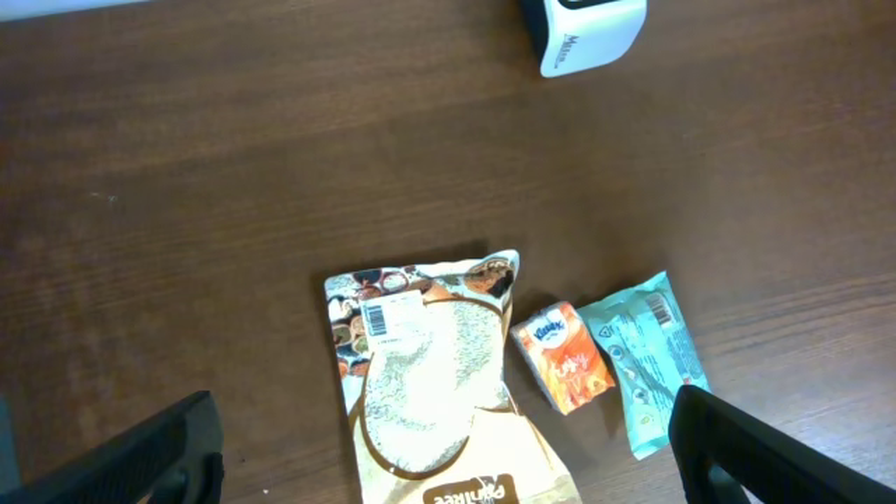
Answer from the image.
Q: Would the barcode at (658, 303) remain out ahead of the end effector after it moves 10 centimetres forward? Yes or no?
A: yes
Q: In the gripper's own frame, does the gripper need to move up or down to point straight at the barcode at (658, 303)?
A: down
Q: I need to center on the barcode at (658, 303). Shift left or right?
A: right
